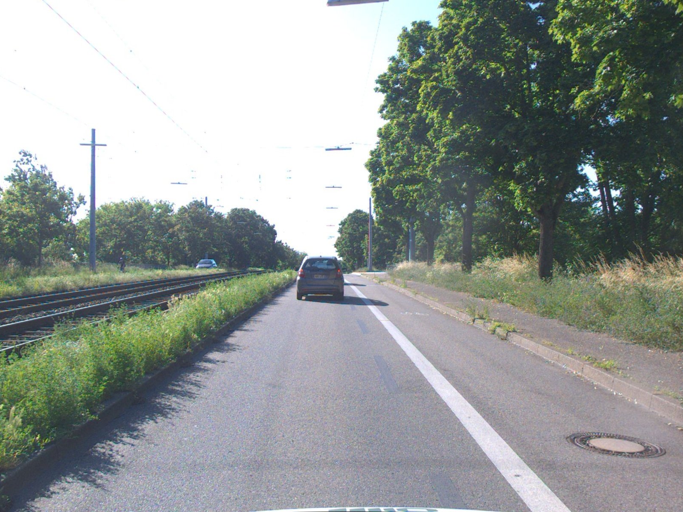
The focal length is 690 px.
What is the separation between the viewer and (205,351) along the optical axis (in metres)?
10.9

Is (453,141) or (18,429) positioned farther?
(453,141)

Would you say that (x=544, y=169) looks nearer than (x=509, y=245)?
Yes

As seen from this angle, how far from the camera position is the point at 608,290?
14563mm

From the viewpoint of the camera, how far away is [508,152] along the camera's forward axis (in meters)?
20.9

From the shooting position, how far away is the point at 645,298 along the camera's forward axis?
12074 mm

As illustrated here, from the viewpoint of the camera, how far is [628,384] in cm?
815

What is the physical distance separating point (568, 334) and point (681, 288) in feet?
7.07

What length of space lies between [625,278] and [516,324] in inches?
98.5

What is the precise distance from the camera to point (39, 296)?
70.3 ft

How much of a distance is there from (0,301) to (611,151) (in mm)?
17884

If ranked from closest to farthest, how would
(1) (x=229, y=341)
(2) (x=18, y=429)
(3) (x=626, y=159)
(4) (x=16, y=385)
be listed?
(2) (x=18, y=429), (4) (x=16, y=385), (1) (x=229, y=341), (3) (x=626, y=159)

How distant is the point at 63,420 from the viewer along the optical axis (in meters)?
5.47

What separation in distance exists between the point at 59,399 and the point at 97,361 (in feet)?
3.97

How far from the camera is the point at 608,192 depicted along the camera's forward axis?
26.2 meters

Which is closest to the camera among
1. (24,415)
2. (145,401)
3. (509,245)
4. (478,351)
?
(24,415)

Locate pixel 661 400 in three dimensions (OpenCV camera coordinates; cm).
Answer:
(341, 146, 733)

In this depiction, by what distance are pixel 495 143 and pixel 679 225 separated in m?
6.14

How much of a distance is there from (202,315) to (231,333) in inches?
63.1

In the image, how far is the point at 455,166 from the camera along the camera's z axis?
867 inches

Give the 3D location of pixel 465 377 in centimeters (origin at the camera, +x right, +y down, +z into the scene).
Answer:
(156, 146, 865)

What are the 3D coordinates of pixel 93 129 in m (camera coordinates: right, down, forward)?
(-19.43, -9.42, 54.12)

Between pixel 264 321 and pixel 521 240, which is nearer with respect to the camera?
pixel 264 321
